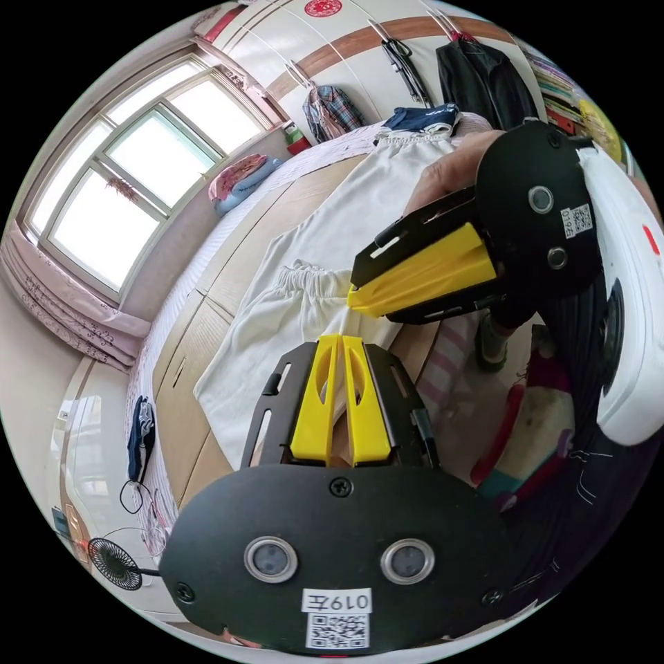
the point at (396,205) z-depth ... 33.1 cm
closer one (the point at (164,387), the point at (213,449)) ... the point at (213,449)
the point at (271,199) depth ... 91.1 cm
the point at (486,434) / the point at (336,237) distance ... 94.6 cm
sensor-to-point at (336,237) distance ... 38.3 cm
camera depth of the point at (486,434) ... 63.0 cm
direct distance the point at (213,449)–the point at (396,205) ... 63.9 cm
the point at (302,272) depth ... 31.3 cm
